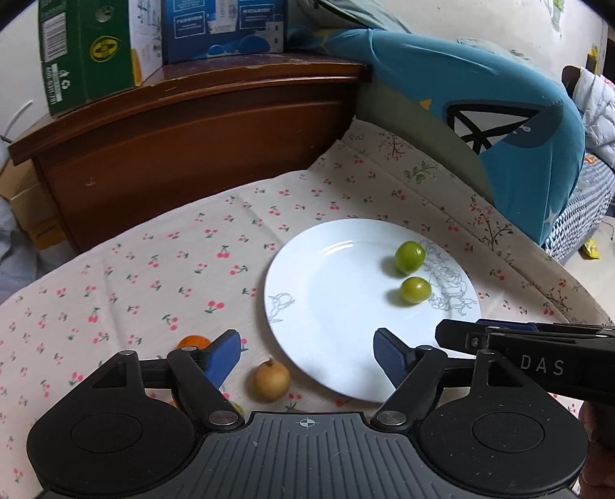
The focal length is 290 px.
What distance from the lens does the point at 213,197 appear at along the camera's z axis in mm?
355

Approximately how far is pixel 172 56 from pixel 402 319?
0.609 meters

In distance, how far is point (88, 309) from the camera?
22.9 cm

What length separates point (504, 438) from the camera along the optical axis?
44 mm

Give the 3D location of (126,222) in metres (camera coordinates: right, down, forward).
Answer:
(-0.256, -0.060, 0.343)

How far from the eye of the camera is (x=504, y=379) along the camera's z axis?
73 mm

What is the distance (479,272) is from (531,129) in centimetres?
16.9

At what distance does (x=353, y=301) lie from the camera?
0.259 meters

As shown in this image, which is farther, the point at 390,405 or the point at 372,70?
the point at 372,70

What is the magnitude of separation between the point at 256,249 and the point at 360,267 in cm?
11.0

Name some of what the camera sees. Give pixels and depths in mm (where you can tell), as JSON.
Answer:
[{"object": "white plate", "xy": [308, 292], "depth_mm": 260}, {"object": "tan round fruit", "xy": [272, 380], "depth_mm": 187}, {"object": "cherry-print cloth", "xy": [127, 276], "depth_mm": 260}, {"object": "orange fruit", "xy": [192, 342]}]

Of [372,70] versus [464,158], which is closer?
[464,158]

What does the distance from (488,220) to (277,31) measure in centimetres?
47.8

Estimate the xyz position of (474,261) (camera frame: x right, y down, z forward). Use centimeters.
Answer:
(19.1, -0.4, 29.1)

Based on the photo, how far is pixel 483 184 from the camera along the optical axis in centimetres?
25.6

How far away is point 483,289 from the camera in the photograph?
27.6cm

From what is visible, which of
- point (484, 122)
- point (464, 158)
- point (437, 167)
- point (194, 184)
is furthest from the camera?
point (194, 184)

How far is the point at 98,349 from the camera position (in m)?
0.203
